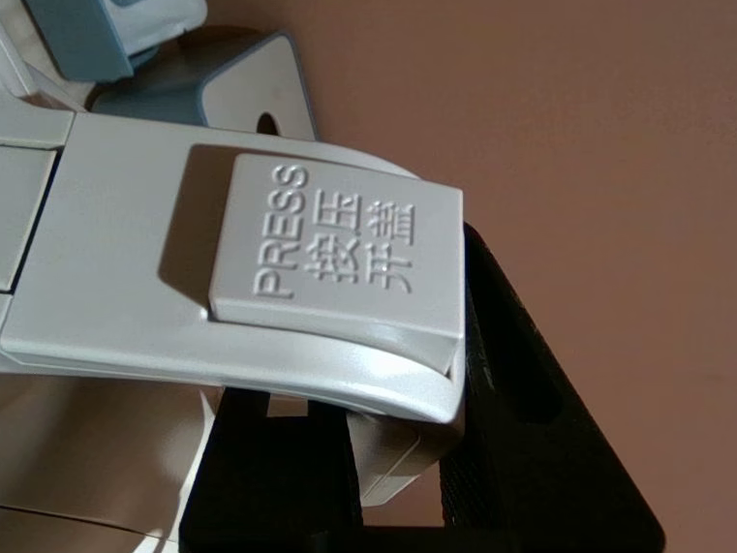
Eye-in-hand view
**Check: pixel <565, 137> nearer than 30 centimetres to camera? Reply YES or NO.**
NO.

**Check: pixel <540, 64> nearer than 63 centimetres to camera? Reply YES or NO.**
YES.

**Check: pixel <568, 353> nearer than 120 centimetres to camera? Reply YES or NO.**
YES.

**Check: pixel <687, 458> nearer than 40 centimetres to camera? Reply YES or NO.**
NO.

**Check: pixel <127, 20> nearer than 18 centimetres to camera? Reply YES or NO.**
NO.

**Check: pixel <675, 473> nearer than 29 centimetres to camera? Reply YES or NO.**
NO.

